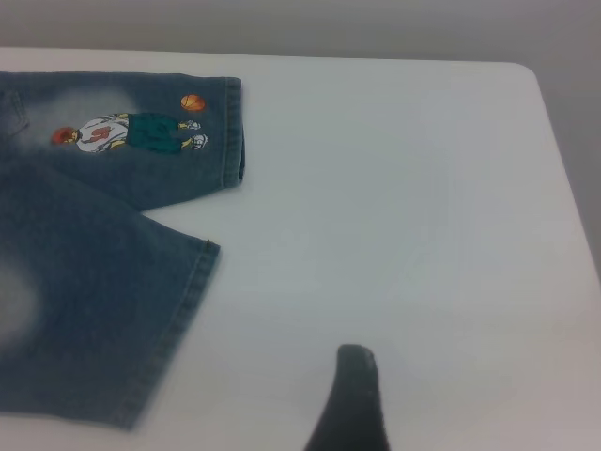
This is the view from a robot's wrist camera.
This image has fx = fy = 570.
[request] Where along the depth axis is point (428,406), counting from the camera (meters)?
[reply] About 0.475 meters
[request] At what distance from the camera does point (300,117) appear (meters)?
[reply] About 0.676 meters
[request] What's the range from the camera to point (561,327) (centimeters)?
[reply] About 52.0 centimeters
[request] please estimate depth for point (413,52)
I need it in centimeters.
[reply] About 79.1 centimeters
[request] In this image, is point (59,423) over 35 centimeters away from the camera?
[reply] Yes
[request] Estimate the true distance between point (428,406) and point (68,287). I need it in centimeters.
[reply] About 32.9 centimeters
